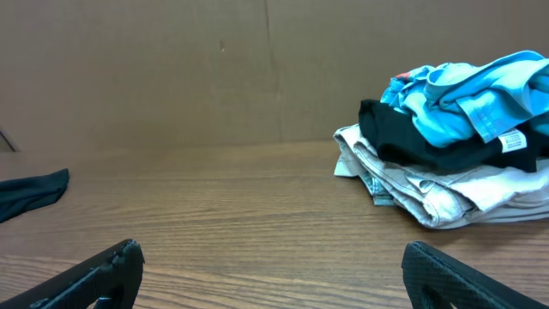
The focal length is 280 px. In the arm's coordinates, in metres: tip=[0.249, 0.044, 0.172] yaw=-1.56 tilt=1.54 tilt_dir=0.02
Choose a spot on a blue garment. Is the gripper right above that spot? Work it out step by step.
Blue garment: at (464, 99)
Going straight down, the gripper lands: below the image
Error right in the image: about 0.204 m
Error up in the image: about 0.227 m
Image right, in the arm's axes = (cos(yaw), sin(yaw)) = (cos(-1.56), sin(-1.56)) = (0.011, -1.000)
Image up, in the arm's axes = (-sin(yaw), cos(yaw)) = (1.000, 0.011)
Move = error right * image right + error up * image up = 0.204 * (0.011, -1.000) + 0.227 * (1.000, 0.011) = (0.229, -0.202) m
Goal = tip + move = (0.249, 0.044) + (0.229, -0.202) = (0.478, -0.158) m
Distance to move = sqrt(0.229^2 + (-0.202)^2) = 0.305 m
Lined up (within 0.02 m)? 0.305 >= 0.02, so no
